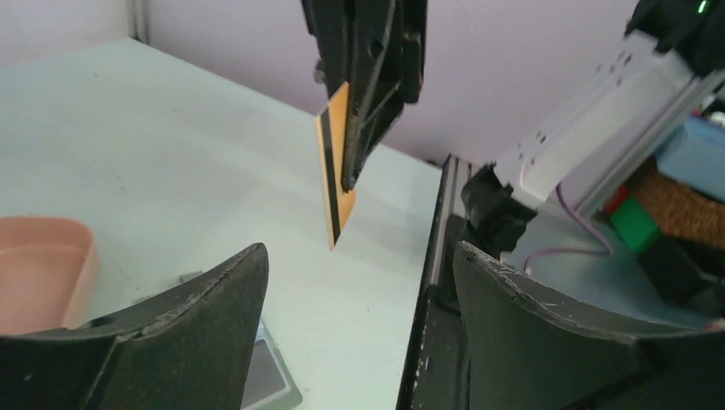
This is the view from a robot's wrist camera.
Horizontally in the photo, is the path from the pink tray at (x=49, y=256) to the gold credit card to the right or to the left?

right

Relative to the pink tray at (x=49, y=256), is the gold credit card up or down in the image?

up

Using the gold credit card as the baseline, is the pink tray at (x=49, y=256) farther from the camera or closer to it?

farther

